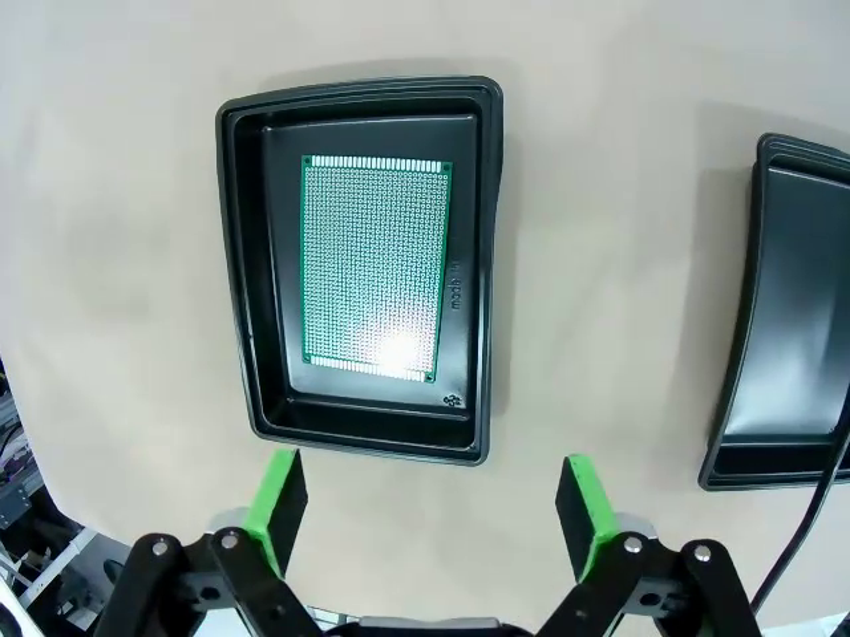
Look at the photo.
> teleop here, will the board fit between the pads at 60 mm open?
Nope
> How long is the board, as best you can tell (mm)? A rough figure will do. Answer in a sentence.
I make the board about 119 mm.
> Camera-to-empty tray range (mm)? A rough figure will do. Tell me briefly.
Roughly 214 mm from the viewpoint.
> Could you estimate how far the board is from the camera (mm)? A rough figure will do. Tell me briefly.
247 mm or so.
